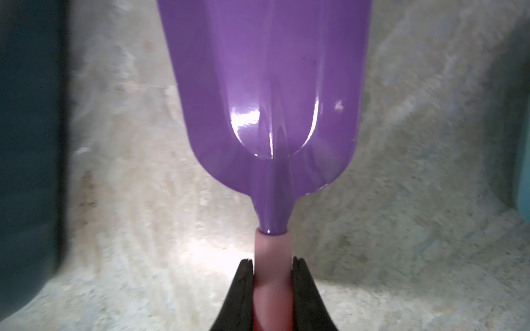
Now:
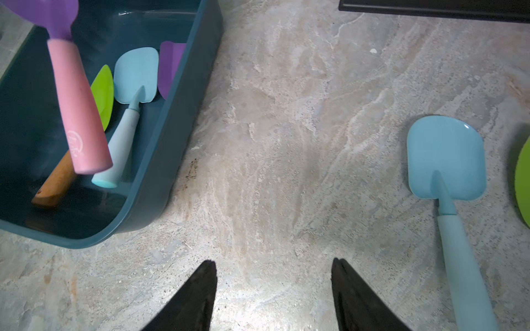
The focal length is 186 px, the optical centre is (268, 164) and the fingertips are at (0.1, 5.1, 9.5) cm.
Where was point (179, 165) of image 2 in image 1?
[59, 187]
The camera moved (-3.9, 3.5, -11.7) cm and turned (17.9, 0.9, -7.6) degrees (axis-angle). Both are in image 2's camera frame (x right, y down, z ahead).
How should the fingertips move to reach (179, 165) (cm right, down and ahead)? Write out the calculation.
In image 1: (59, 187)
Lens distortion: small
Without the rotation = (59, 187) rotated by (-17.9, -0.9, 7.6) degrees = (32, 219)
Parallax in x = 32 - 179 = -147 px
Pixels from centre = 32 - 268 = -236 px
Depth = (focal length · move right - pixels from centre · move ahead) / parallax = (186 · (-3.9) - (-236) · (-11.7)) / (-147) = (-725.4 - 2761.2) / (-147) = -3486.6 / (-147) = 23.7 cm
Right of the camera = (x - centre x) · depth / focal length = (179 - 268) · 23.7 / 186 = -11.3 cm
Down from the camera = (y - centre y) · depth / focal length = (165 - 164) · 23.7 / 186 = 0.1 cm
Offset = (right, down, depth) - fingertips = (-11.3, 0.1, 23.7) - (0.1, 5.1, 9.5) = (-11.4, -5.0, 14.2) cm
Would the fingertips close on that exact spot? no
